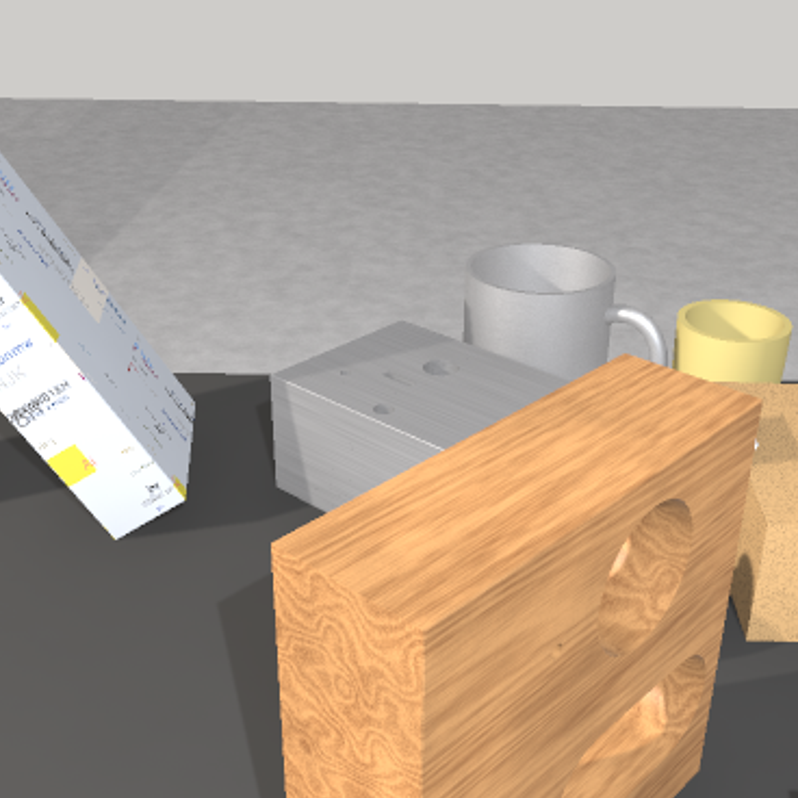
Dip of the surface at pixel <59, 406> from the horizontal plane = 90 degrees
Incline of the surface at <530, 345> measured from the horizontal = 90 degrees
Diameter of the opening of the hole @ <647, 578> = 5.1 cm
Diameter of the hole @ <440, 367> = 1.9 cm
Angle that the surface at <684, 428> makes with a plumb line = 90 degrees
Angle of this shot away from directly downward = 63 degrees
